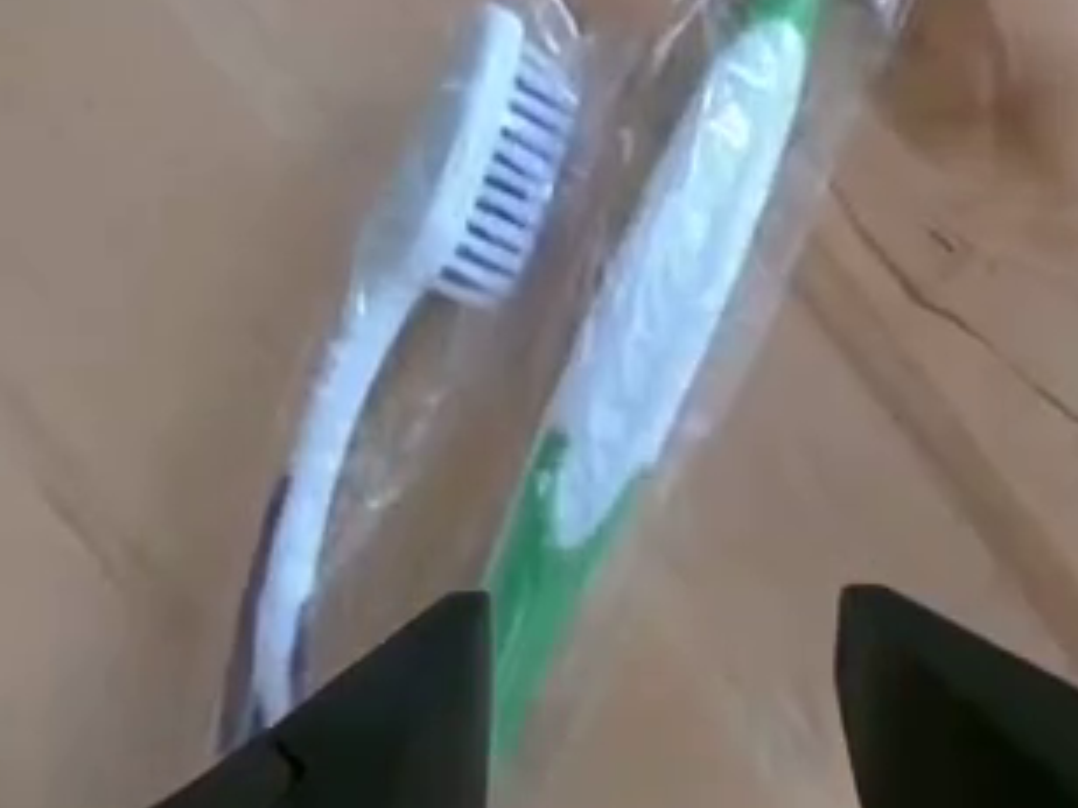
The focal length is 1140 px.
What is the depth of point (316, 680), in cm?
13.8
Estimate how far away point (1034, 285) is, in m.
0.130
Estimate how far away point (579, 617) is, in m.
0.136
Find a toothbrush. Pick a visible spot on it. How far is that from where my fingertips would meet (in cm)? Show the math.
Where the fingertips would meet: pixel (689, 628), depth ~ 10.9 cm
Toothbrush: pixel (680, 257), depth ~ 12.6 cm
Forward = object depth - fingertip depth = 12.6 - 10.9 = 1.7 cm
Right of the fingertips ~ 0.1 cm
Down from the fingertips ~ -3.8 cm
Distance = sqrt(forward**2 + right**2 + down**2) = sqrt(1.7**2 + 0.1**2 + (-3.8)**2) = 4.2 cm
